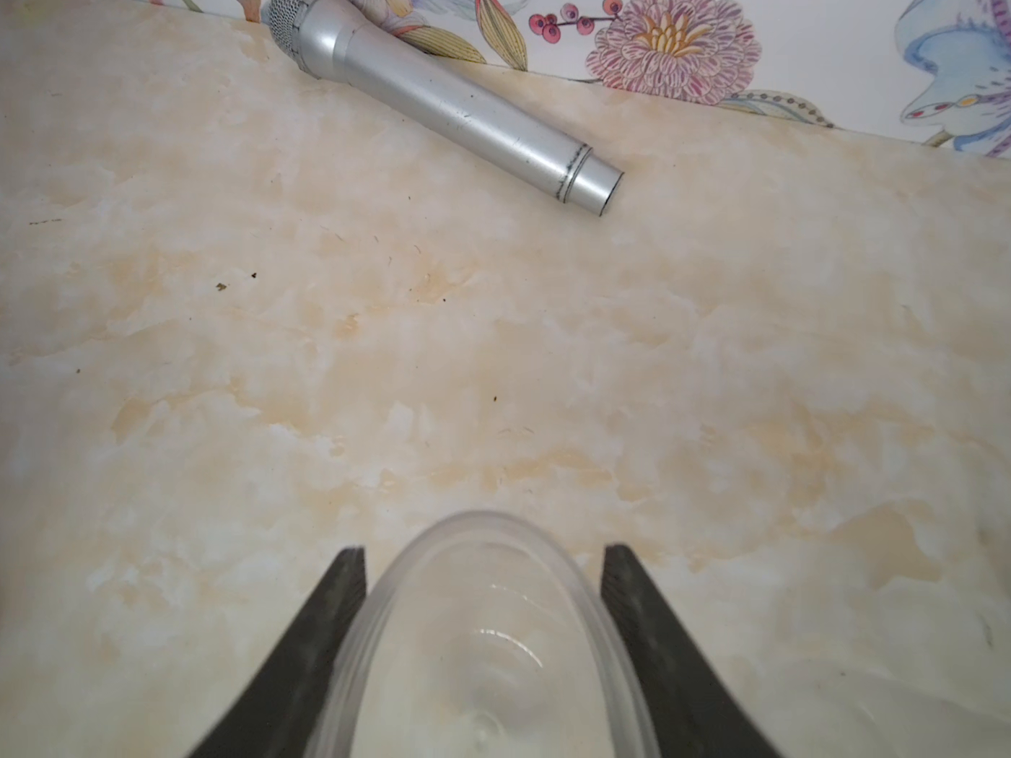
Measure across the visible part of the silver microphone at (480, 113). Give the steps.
Actual size ≈ 22.7 cm
Edges: (269, 7), (618, 182)
Apparent size = √((618 - 269)² + (182 - 7)²) = 390 px
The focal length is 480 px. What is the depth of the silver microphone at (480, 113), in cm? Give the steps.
Distance from the camera = focal length · actual size / apparent size = 480 · 22.7 / 390 = 27.9 cm
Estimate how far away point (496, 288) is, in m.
0.258
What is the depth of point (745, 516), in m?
0.210
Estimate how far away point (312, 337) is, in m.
0.252
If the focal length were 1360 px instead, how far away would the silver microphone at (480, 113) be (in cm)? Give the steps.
Distance from the camera = focal length · actual size / apparent size = 1360 · 22.7 / 390 = 79.2 cm
